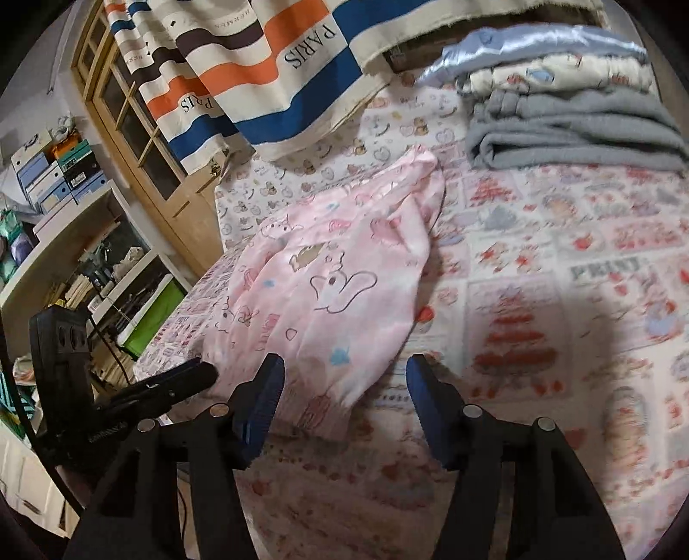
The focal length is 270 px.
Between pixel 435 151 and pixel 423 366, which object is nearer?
pixel 423 366

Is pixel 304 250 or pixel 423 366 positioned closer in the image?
pixel 423 366

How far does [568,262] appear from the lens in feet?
0.362

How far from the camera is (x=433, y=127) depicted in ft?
1.306

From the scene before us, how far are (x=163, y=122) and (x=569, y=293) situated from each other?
2.554 feet

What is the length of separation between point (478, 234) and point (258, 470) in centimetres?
21.2

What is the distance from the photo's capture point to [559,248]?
0.121m

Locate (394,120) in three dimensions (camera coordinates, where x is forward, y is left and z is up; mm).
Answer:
(410, -91, 311)

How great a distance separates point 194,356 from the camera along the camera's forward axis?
25.6cm

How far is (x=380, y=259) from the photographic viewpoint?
170 mm

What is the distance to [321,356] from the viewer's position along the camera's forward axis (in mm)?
143

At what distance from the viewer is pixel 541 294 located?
0.109 meters

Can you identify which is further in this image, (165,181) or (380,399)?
(165,181)

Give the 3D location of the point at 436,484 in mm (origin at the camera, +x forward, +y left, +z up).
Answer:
(81, -37, -79)

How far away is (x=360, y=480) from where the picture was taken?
0.321 feet

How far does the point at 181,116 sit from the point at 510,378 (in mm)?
736

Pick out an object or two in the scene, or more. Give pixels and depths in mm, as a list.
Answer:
- pants [327,276]: 180 mm

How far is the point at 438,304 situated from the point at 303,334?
82 mm
